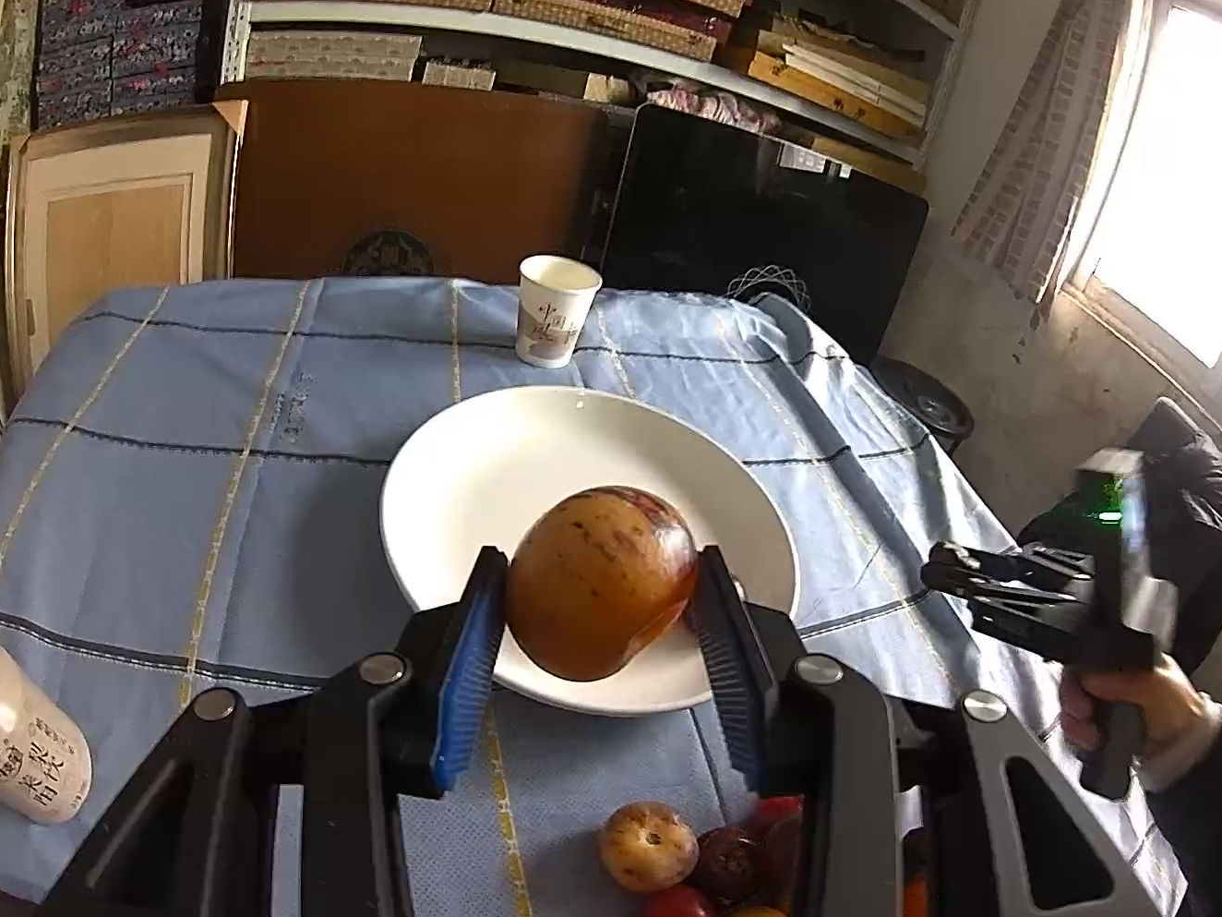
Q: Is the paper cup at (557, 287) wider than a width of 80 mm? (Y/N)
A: N
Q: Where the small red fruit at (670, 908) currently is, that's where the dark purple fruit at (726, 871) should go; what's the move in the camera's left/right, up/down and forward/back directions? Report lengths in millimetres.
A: 27 mm to the left / 3 mm down / 19 mm back
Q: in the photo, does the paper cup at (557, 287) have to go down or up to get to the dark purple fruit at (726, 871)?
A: down
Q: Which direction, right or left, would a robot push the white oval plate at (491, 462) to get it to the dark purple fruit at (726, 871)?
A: right
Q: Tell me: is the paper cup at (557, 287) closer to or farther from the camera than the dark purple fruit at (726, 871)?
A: farther
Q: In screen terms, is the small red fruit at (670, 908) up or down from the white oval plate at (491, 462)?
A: down
